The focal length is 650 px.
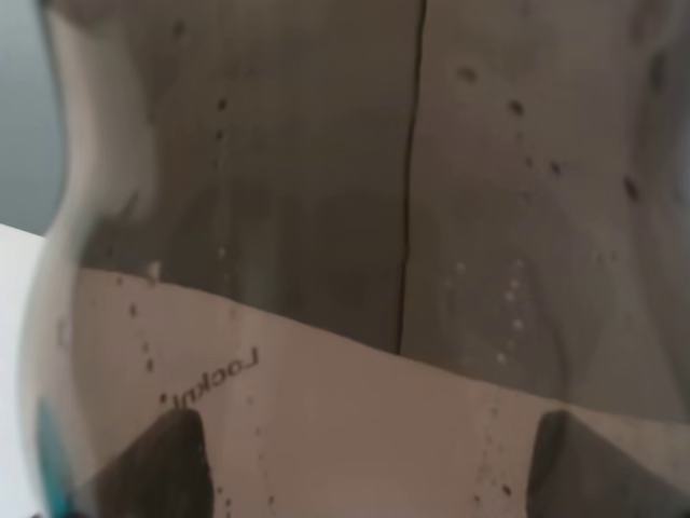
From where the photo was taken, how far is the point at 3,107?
39.4cm

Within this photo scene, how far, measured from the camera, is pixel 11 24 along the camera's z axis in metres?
0.39
